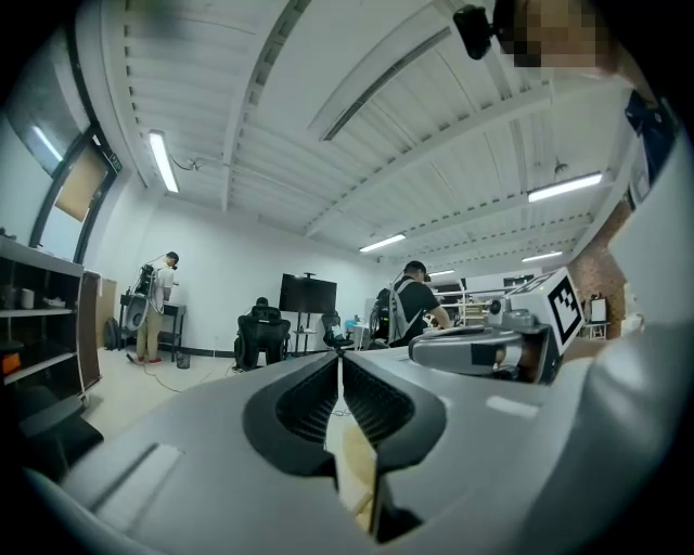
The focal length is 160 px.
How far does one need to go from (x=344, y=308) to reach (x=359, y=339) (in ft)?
2.96

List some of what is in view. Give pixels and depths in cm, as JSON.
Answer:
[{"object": "ribbed ceiling", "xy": [371, 139], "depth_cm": 150.7}]

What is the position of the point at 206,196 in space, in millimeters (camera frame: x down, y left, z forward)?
(-1527, 2560, 2430)

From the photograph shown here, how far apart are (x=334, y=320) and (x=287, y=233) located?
224.8 centimetres

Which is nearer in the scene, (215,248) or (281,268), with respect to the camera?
(215,248)

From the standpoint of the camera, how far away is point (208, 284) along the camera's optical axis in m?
2.46

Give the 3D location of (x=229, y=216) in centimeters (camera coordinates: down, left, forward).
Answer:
(-119.5, 220.2, 277.6)

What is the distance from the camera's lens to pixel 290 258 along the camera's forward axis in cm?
350.8

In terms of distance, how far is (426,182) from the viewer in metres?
2.02

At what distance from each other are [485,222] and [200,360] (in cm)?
573.9

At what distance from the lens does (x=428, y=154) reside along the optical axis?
139.7cm

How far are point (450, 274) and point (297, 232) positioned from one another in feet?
15.27

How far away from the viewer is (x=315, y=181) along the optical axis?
2.25 meters

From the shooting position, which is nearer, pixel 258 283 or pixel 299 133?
pixel 299 133

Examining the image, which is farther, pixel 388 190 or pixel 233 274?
pixel 233 274

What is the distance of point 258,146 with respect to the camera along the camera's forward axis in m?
1.60

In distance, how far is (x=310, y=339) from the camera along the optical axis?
3406 millimetres

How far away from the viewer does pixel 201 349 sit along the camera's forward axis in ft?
7.27
